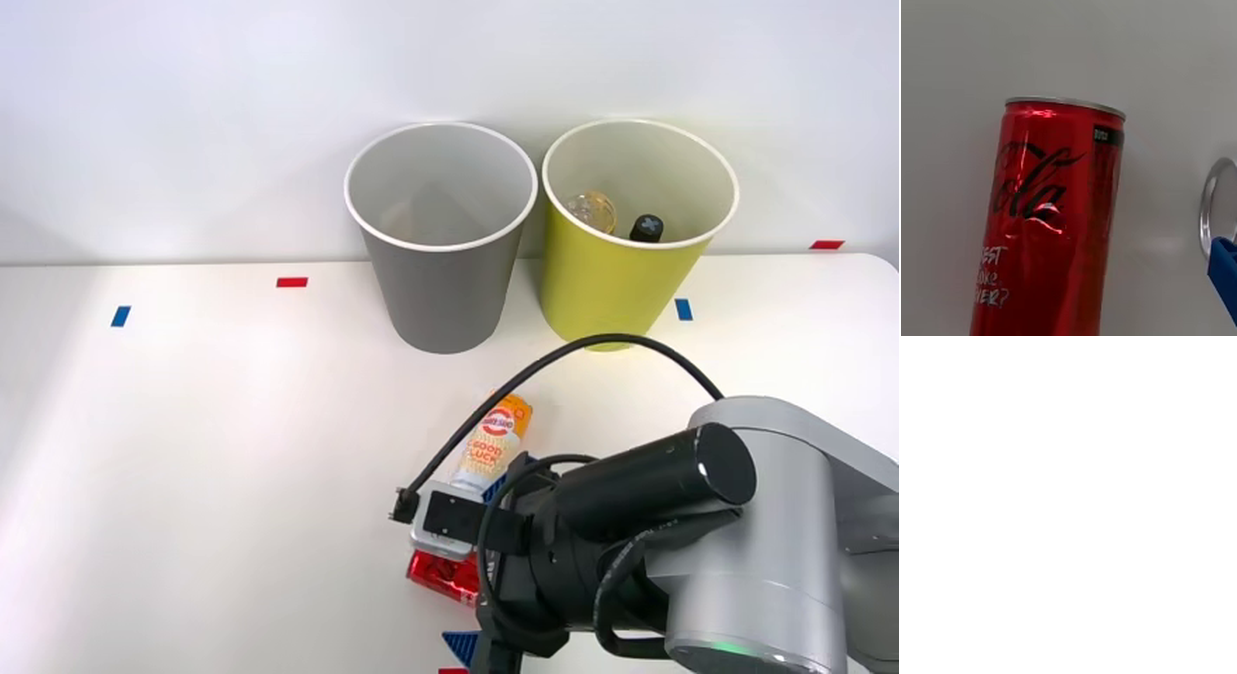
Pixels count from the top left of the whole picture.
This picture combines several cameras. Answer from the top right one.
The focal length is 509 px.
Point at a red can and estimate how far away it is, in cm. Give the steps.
Location: (1047, 235)
Opposite edges: (985, 231), (1108, 246)
Size in pixels = √((1108 − 985)² + (246 − 231)²) = 124 px
True size ≈ 4.9 cm
Distance = focal length × true size ÷ size in pixels = 509 × 4.9 ÷ 124 = 20.1 cm
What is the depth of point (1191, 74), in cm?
25.1
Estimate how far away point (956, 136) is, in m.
0.245
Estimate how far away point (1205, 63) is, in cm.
25.2
